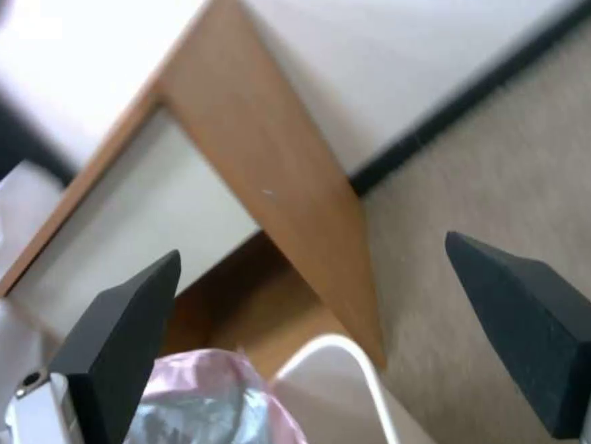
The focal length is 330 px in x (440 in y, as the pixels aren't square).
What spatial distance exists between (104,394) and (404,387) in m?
0.473

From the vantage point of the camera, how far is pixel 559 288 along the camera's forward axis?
8.3 cm

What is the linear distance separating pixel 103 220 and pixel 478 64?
2.086ft

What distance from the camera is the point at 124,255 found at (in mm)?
396

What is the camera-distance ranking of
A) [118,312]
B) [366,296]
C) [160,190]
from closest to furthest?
[118,312] < [160,190] < [366,296]

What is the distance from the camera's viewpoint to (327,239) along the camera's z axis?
0.498 m

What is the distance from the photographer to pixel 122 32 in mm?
575

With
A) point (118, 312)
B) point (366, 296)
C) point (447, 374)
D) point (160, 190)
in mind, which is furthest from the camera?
point (366, 296)

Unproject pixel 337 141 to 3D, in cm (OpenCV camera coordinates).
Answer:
(8.8, -12.6, 68.0)

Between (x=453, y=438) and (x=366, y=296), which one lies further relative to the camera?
(x=366, y=296)

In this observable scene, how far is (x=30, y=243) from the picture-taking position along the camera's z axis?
1.204 ft

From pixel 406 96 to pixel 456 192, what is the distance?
0.167m

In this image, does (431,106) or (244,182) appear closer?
(244,182)

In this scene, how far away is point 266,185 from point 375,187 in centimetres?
38.8

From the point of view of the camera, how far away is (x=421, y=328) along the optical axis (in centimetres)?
50.3

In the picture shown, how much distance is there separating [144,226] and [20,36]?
46.7 cm

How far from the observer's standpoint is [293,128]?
550 mm

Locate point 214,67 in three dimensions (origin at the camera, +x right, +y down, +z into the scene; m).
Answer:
(-0.097, -0.141, 0.390)

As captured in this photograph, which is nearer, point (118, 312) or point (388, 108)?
point (118, 312)

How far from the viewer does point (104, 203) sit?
355mm

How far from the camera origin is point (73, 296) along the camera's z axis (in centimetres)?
43.8

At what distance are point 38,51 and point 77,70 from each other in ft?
0.220

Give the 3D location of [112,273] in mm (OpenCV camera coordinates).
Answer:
(-233, 49, 413)
